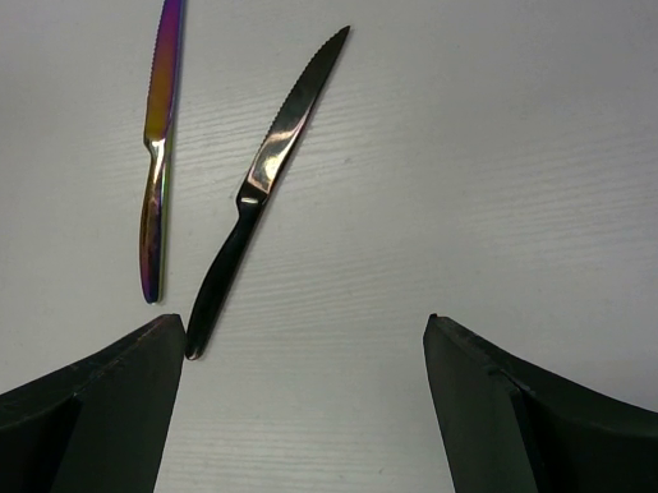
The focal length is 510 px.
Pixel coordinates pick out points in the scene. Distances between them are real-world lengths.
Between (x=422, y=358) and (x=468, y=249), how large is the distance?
6.3cm

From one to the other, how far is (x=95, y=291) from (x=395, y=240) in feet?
0.664

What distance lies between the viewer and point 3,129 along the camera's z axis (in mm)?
349

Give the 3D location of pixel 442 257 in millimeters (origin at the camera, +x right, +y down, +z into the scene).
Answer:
(60, 6, 271)

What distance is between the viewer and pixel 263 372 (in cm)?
29.7

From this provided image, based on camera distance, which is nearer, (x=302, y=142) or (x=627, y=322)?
(x=627, y=322)

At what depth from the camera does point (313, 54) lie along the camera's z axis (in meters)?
0.289

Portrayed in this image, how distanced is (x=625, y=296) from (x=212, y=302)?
0.723ft

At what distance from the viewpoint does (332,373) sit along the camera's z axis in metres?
0.286

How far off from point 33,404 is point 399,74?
247 mm

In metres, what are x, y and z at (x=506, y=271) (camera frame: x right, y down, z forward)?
(0.091, 0.013, 0.263)

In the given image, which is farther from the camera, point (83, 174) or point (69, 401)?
point (83, 174)

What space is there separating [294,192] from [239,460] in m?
0.166

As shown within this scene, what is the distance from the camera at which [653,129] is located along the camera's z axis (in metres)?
0.246

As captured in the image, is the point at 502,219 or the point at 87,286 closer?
the point at 502,219

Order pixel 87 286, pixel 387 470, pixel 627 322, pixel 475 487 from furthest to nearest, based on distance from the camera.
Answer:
pixel 87 286, pixel 387 470, pixel 627 322, pixel 475 487

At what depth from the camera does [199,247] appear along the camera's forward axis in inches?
12.12

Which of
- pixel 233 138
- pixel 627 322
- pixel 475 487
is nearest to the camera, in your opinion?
pixel 475 487

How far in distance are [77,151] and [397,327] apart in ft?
0.791

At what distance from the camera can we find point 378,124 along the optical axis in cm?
27.9

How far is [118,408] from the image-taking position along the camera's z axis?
97mm

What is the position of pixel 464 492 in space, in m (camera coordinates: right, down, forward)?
(0.030, 0.055, 0.113)

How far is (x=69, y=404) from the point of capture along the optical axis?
7.8 cm
